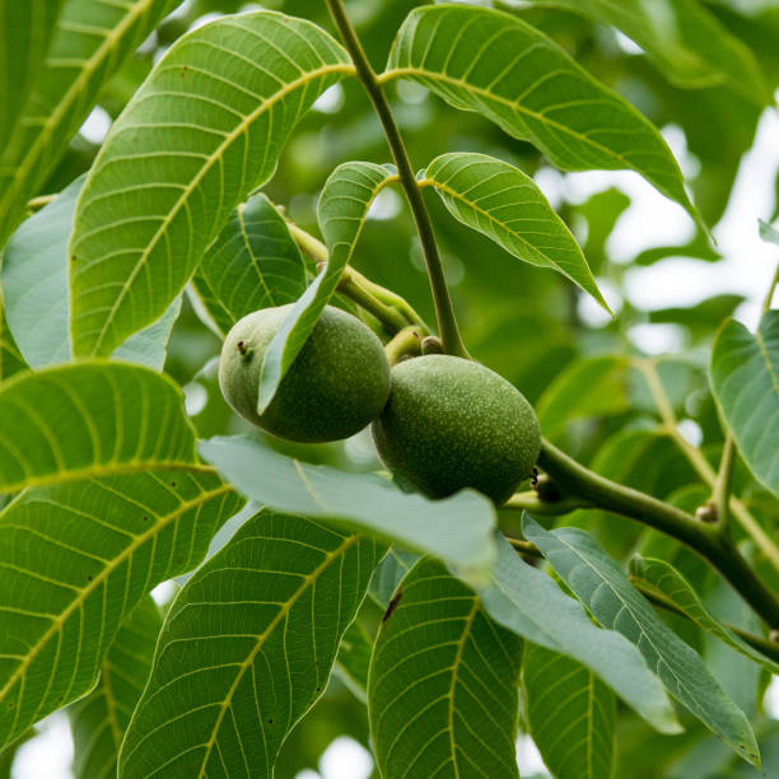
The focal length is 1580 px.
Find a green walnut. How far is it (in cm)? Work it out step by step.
Pixel: (311, 379)
Edge pixels: (219, 365), (388, 386)
Size in the image = √((388 − 219)² + (386 − 365)²) = 170 px
Actual size ≈ 4.5 cm
Depth = focal length × actual size ÷ size in the image = 1580 × 4.5 ÷ 170 = 41.8 cm
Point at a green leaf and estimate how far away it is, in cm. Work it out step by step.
Pixel: (187, 164)
Edge pixels: (73, 345), (289, 17)
Size in the image = √((289 − 73)² + (345 − 17)²) = 393 px
Actual size ≈ 10.1 cm
Depth = focal length × actual size ÷ size in the image = 1580 × 10.1 ÷ 393 = 40.6 cm
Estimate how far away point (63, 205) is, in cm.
46.2
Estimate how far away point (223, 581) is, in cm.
41.8
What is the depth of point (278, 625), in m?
0.429
